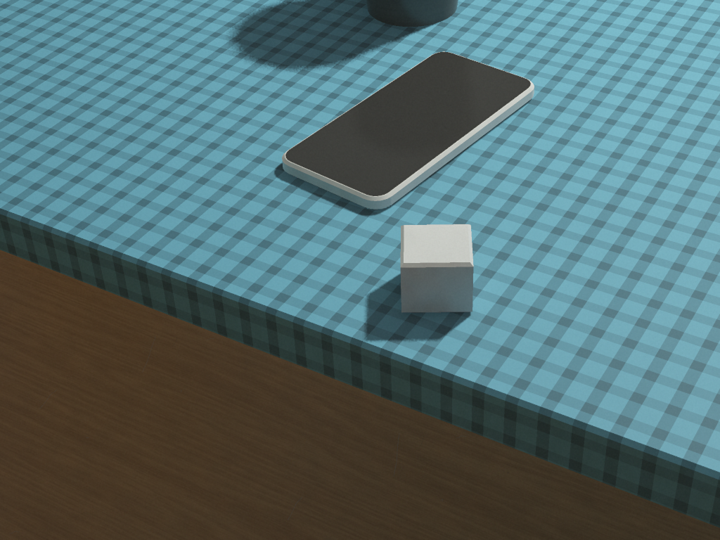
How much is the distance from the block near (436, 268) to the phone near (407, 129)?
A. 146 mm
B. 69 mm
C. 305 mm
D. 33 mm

A

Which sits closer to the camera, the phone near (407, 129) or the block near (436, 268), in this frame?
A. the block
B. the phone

A

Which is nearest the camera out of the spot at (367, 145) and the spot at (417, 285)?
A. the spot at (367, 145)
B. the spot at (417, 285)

B

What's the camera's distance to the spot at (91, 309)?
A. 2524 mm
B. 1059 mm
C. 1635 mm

C

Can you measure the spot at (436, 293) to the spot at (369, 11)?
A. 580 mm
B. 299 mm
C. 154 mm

B

